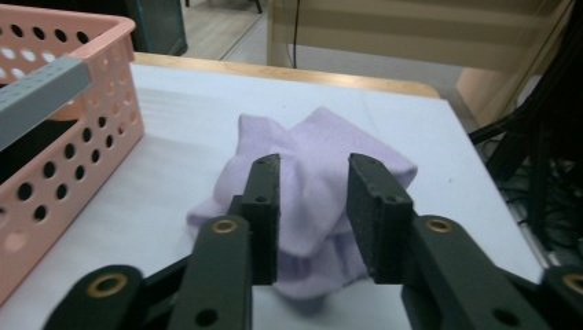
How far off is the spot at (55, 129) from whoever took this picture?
8.7 inches
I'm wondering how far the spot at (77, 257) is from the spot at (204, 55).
86.4 inches
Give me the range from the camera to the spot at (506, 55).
51.8 inches
